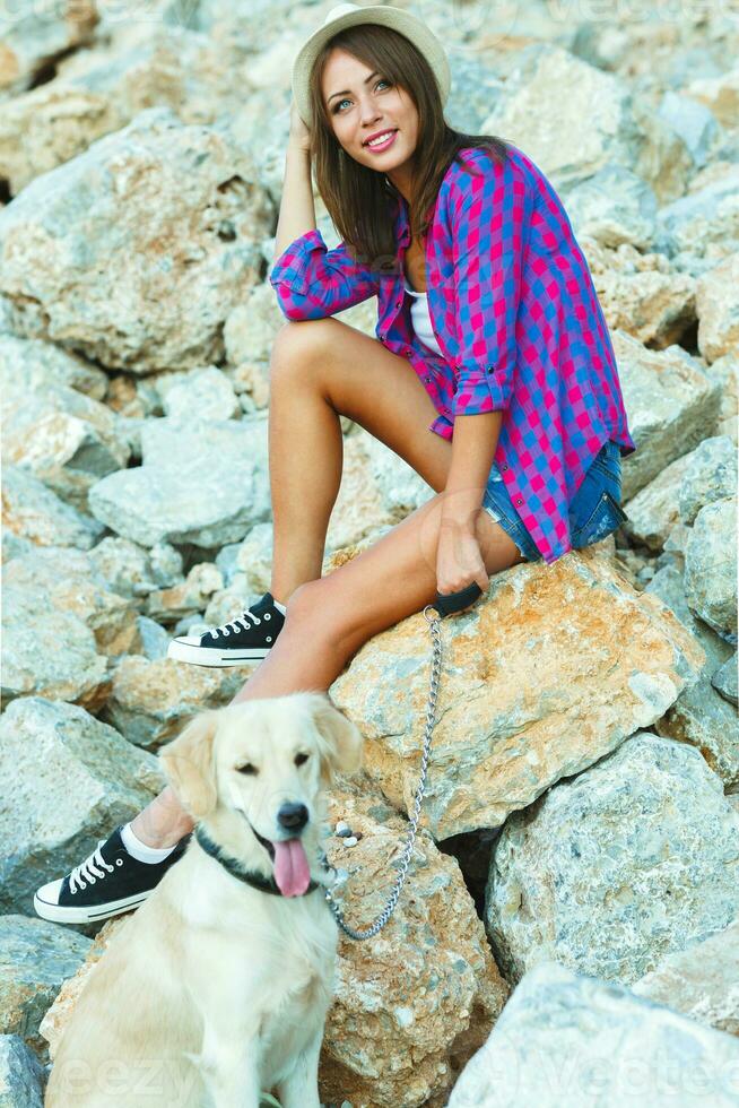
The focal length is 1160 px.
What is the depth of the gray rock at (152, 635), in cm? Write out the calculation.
Opposite edges: (151, 619), (151, 660)
Actual size ~ 19.1 cm
Apparent size = 660 - 619 = 41 px
Distance from the camera = focal length * actual size / apparent size = 1160 * 19.1 / 41 = 540.4 cm
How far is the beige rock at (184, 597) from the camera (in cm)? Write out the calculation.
Opposite edges: (149, 616), (220, 571)
Actual size ~ 40.9 cm
Apparent size = sqrt((220 - 149)**2 + (616 - 571)**2) = 84 px
Distance from the camera = focal length * actual size / apparent size = 1160 * 40.9 / 84 = 564.8 cm
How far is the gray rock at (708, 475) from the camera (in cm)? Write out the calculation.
Opposite edges: (727, 435), (688, 525)
Actual size ~ 36.8 cm
Apparent size = sqrt((727 - 688)**2 + (525 - 435)**2) = 98 px
Distance from the camera = focal length * actual size / apparent size = 1160 * 36.8 / 98 = 435.6 cm
